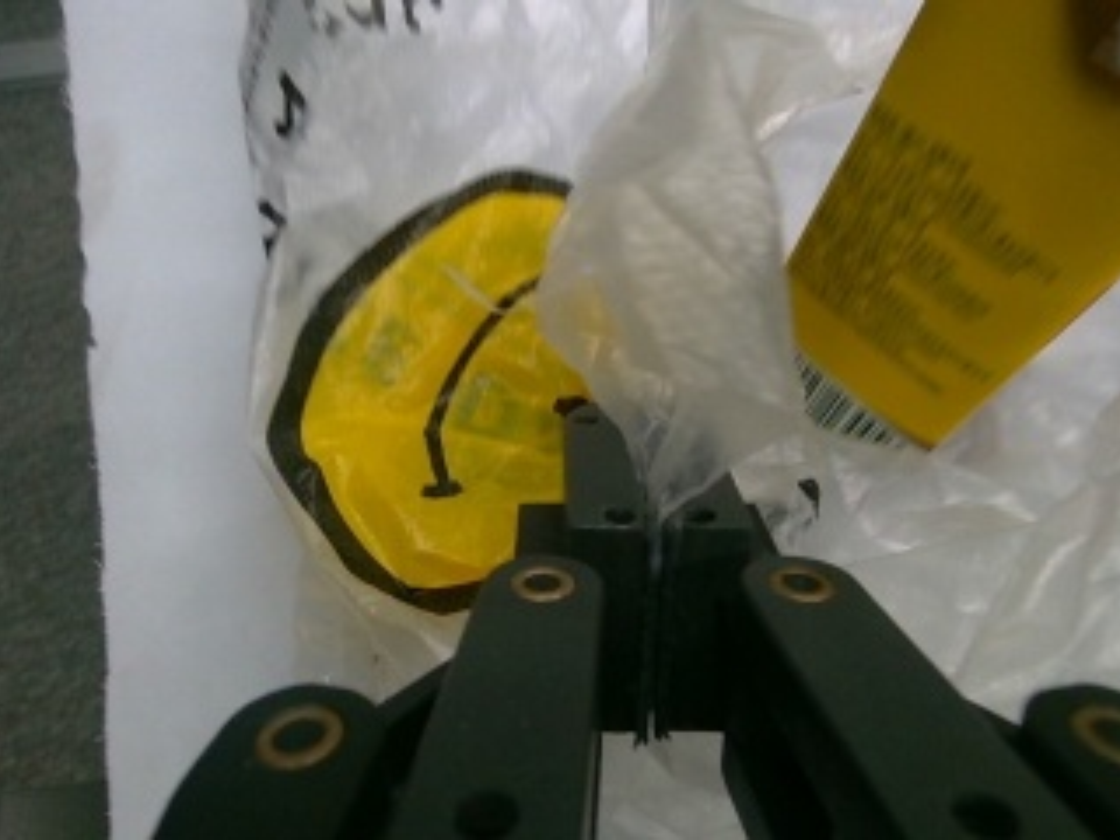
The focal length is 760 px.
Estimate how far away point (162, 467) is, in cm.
14.6
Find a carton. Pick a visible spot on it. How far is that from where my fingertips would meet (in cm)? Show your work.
Where the fingertips would meet: at (619, 463), depth ≈ 11.2 cm
Carton: at (1016, 194), depth ≈ 9.8 cm
Forward = object depth - fingertip depth = 9.8 - 11.2 = -1.4 cm
Right of the fingertips ≈ 5.1 cm
Down from the fingertips ≈ -3.6 cm
Total distance = sqrt(forward^2 + right^2 + down^2) = sqrt((-1.4)^2 + 5.1^2 + (-3.6)^2) = 6.4 cm
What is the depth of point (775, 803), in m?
0.067
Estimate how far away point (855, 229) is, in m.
0.120
